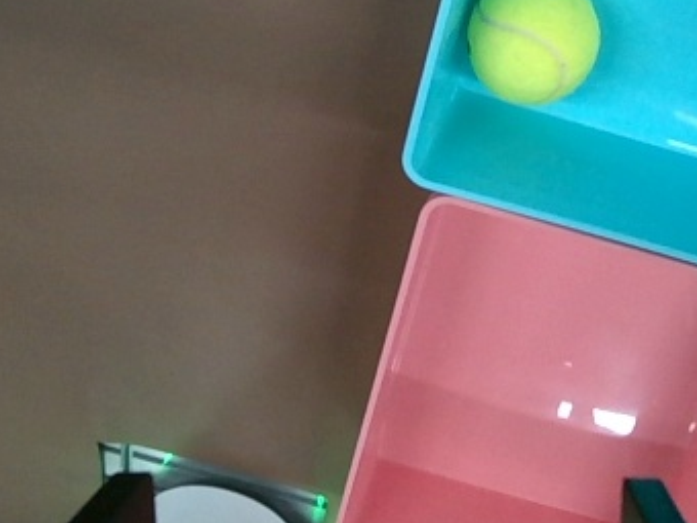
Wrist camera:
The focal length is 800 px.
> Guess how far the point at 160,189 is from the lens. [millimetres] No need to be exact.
540 mm
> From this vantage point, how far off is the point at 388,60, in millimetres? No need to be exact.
448 mm
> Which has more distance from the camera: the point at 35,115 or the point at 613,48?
the point at 35,115
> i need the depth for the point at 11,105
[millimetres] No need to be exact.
529 mm
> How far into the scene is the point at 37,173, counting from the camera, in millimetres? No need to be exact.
557 mm
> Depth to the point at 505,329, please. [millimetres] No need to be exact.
539 mm
